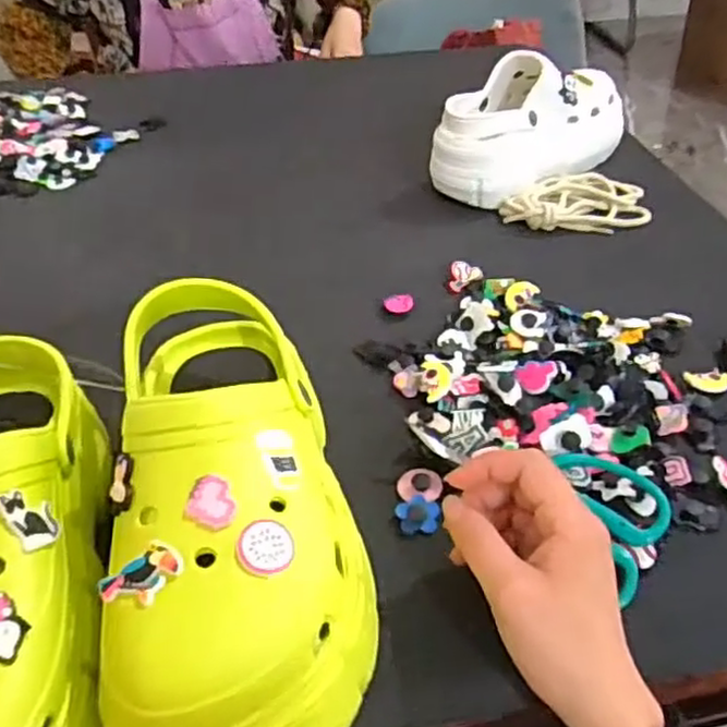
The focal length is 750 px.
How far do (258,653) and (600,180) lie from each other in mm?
586

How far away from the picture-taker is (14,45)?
1225 millimetres

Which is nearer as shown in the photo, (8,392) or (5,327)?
(8,392)

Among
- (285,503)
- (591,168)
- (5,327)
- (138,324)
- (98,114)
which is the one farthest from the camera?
(98,114)

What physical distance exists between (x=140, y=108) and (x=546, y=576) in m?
0.845

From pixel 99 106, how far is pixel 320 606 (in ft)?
2.811

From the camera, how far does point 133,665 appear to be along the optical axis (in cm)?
29.6

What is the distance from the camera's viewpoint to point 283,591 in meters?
0.318

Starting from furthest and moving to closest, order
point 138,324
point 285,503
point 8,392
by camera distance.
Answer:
1. point 8,392
2. point 138,324
3. point 285,503

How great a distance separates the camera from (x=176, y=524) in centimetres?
32.6

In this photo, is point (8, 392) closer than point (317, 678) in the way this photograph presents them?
No

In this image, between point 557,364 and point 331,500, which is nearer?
point 331,500

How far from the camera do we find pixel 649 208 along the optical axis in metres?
0.697

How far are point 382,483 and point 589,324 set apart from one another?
0.670 feet

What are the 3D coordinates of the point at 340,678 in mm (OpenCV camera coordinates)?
(-9, 129, 319)

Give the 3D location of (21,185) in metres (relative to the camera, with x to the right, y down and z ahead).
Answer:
(-0.360, -0.189, 0.816)

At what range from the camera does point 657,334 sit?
547mm

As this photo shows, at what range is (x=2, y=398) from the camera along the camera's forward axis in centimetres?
46.0

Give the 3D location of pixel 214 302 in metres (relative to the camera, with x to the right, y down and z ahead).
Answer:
(-0.082, -0.034, 0.425)

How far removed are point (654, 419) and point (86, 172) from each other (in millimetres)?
663

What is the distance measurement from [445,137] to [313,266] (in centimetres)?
18.7

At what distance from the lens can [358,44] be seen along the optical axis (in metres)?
1.294

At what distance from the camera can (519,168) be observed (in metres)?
0.708
